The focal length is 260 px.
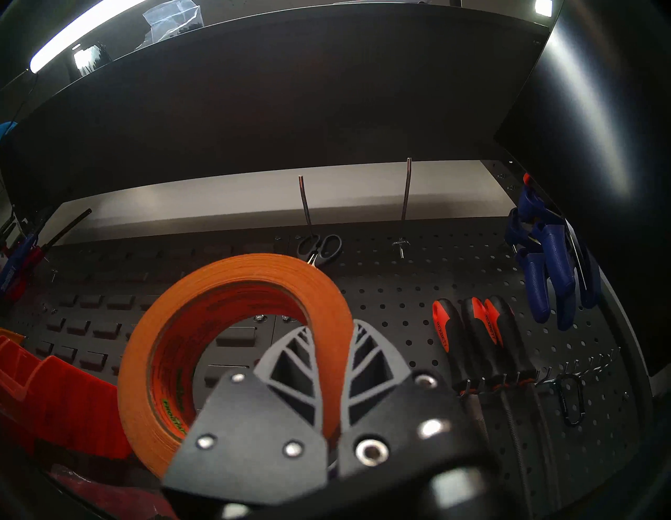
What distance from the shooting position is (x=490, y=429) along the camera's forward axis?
0.717 ft

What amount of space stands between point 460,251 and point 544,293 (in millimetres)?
142

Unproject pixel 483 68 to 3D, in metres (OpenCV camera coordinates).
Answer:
(0.280, -0.346, 0.398)

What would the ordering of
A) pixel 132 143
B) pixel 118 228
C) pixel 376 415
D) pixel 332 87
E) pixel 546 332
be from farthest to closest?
pixel 118 228 > pixel 132 143 > pixel 332 87 > pixel 546 332 > pixel 376 415

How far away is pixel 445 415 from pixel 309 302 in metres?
0.079

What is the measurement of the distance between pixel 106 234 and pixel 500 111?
108.4 centimetres

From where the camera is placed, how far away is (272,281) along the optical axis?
0.137 metres

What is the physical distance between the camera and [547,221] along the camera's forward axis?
26.7 centimetres

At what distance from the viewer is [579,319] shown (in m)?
0.282

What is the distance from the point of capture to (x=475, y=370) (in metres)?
0.235

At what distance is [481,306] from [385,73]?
16.33 inches

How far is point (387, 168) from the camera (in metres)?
0.773

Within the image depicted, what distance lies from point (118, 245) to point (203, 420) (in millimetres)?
564

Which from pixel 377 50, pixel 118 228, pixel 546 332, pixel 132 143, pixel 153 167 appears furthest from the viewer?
pixel 118 228

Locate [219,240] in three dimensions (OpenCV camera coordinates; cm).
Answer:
(-19.7, -2.9, 44.0)

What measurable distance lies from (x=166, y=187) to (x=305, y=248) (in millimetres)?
760

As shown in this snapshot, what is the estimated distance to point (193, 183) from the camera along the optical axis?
2.698 feet

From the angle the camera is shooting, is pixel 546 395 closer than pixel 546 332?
Yes

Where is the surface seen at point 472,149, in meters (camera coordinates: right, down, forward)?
(0.312, -0.240, 0.527)

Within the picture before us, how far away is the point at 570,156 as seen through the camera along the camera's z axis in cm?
21.9

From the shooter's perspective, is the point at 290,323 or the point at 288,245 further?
the point at 288,245

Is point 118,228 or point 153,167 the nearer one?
point 153,167

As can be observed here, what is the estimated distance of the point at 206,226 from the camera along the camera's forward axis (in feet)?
2.166
